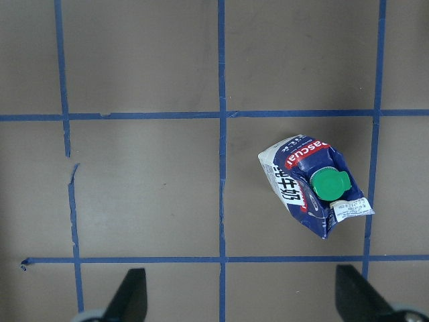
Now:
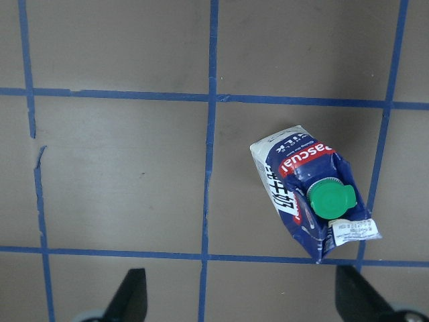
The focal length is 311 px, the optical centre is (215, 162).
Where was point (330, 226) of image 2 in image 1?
[331, 207]
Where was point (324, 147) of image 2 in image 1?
[321, 143]
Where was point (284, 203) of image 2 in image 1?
[292, 196]
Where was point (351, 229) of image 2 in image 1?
[349, 208]
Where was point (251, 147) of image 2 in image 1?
[259, 155]
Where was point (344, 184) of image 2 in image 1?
[340, 170]
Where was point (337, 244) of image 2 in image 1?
[338, 220]
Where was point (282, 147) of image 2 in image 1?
[286, 147]
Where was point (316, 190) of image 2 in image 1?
[316, 177]
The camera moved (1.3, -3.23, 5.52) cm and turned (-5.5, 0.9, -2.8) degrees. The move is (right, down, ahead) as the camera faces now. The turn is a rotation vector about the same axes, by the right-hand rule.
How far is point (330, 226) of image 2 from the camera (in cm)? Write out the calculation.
Match in image 1: (331, 207)
Lens distortion: small
With the camera's turn undone = (331, 207) rotated by (5.5, -0.9, 2.8) degrees = (323, 182)
Shift in y = 182 − 226 = -44 px
Pixels from centre = 182 − 162 = 20 px
Depth = (focal length × move down − pixels from centre × move ahead) ÷ shift = (311 × (-3.23) − 20 × 5.52) ÷ (-44) = (-1004.53 − 110.4) ÷ (-44) = -1114.93 ÷ (-44) = 25.3 cm
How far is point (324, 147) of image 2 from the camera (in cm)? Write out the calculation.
Match in image 1: (321, 143)
Lens distortion: small
With the camera's turn undone = (321, 143) rotated by (5.5, -0.9, 2.8) degrees = (318, 118)
Shift in y = 118 − 147 = -29 px
Pixels from centre = 118 − 162 = -44 px
Depth = (focal length × move down − pixels from centre × move ahead) ÷ shift = (311 × (-3.23) − (-44) × 5.52) ÷ (-29) = (-1004.53 − (-242.88)) ÷ (-29) = -761.65 ÷ (-29) = 26.3 cm
